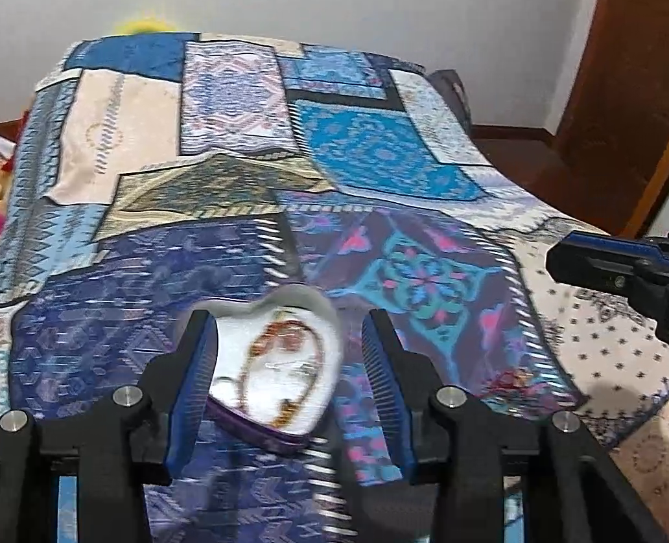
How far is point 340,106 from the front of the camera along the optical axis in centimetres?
62.7

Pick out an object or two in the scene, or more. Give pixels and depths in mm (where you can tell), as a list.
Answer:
- heart-shaped jewelry box (273,373): 219 mm
- wooden door (645,17)
- patchwork bedspread (354,140): 590 mm

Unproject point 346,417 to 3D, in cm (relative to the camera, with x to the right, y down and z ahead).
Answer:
(0.9, 8.9, 23.1)

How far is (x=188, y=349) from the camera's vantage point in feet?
0.316

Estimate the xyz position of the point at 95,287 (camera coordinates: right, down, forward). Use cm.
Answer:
(-16.3, 1.5, 24.0)

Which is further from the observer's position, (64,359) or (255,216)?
(255,216)

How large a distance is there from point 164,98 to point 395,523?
603mm

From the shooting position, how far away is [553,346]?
0.306m

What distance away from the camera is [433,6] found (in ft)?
4.324

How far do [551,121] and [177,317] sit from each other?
7.790 feet

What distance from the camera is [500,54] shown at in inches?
62.30

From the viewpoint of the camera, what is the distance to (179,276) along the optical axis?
26.2cm

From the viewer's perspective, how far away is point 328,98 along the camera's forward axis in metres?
0.628

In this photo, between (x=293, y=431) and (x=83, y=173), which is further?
(x=83, y=173)

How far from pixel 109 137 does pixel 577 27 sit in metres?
2.267

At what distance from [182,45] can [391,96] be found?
1.313 ft

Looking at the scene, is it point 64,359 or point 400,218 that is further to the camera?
point 400,218

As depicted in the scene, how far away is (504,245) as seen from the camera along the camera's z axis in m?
0.357
